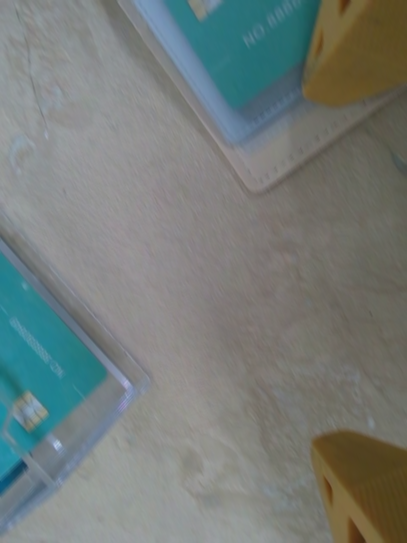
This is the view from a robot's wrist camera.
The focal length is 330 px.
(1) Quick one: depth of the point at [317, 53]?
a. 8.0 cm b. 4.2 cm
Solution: a. 8.0 cm
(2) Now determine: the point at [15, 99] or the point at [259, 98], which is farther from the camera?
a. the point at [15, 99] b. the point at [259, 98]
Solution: a. the point at [15, 99]
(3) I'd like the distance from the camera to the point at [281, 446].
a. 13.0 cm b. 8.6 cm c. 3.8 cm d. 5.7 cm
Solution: a. 13.0 cm
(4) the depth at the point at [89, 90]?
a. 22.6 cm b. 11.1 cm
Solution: b. 11.1 cm
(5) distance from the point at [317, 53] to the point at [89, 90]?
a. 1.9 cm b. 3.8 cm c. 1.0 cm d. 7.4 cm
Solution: d. 7.4 cm
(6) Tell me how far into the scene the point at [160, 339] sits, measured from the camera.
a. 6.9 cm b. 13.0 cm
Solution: b. 13.0 cm
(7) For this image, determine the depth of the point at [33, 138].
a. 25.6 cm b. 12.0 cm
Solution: b. 12.0 cm
